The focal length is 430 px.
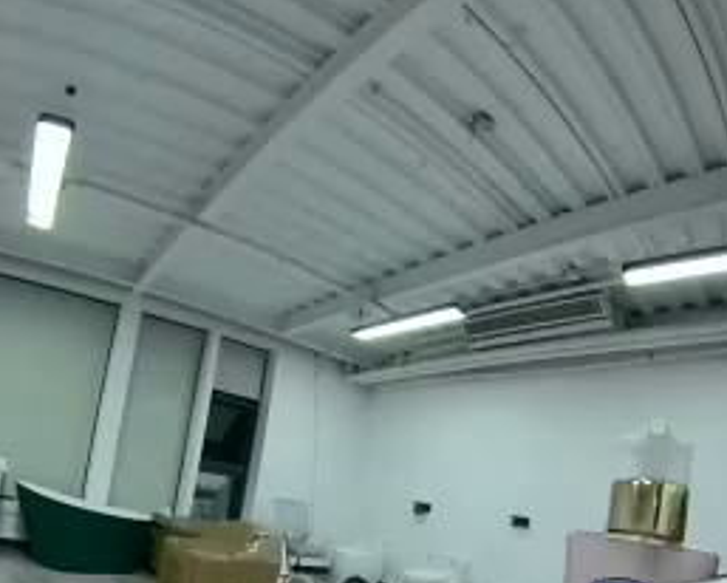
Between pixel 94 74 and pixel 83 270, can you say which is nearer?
pixel 94 74

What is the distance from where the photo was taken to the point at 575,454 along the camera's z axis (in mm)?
3699

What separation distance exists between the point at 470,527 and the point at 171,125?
13.604 feet

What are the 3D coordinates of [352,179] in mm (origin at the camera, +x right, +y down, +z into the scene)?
(-52, -675, 2793)

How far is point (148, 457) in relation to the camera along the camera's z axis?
356.7cm

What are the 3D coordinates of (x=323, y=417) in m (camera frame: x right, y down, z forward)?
(-0.422, 1.473, 5.052)

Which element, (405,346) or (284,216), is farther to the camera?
(405,346)

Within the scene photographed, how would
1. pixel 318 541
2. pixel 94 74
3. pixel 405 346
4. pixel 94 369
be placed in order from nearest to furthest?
pixel 94 74, pixel 94 369, pixel 318 541, pixel 405 346

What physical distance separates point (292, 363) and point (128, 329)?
6.404 feet

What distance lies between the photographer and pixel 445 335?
4728 mm

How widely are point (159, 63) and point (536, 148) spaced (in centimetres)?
189.6

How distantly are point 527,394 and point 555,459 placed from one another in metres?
0.675

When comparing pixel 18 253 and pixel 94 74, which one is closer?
pixel 94 74

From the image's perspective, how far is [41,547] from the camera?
2.150 meters

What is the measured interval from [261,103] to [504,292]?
2.548 m

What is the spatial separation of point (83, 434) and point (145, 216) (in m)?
2.092

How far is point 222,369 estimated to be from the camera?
176.48 inches

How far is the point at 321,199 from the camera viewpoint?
296.4 centimetres

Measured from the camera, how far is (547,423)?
399.4cm

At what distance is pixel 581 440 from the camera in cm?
372.9

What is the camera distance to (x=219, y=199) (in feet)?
8.660

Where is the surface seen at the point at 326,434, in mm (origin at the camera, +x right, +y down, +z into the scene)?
(-376, 1669, 4999)

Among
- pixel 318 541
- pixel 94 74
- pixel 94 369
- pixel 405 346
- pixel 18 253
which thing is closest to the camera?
pixel 94 74
